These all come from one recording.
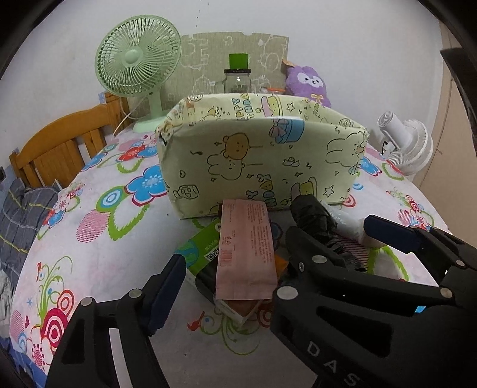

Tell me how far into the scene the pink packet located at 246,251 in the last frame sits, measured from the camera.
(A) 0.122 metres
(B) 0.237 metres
(A)

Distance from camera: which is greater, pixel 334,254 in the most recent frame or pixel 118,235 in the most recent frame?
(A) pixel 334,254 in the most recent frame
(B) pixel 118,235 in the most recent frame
(B)

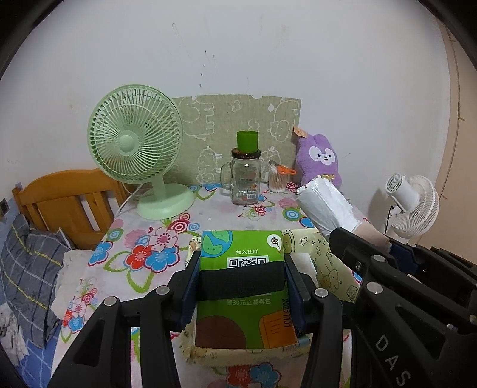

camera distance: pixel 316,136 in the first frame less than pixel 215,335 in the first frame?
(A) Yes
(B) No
(B)

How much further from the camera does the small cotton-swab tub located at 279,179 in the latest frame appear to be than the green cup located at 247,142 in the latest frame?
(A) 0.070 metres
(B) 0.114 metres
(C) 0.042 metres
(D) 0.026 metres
(B)

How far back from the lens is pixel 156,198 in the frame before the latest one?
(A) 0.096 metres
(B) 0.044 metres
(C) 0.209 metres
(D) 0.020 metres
(C)

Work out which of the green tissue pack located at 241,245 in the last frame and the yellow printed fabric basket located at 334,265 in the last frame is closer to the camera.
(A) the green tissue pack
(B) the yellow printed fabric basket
(A)

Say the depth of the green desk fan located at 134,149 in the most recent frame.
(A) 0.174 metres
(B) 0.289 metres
(B)

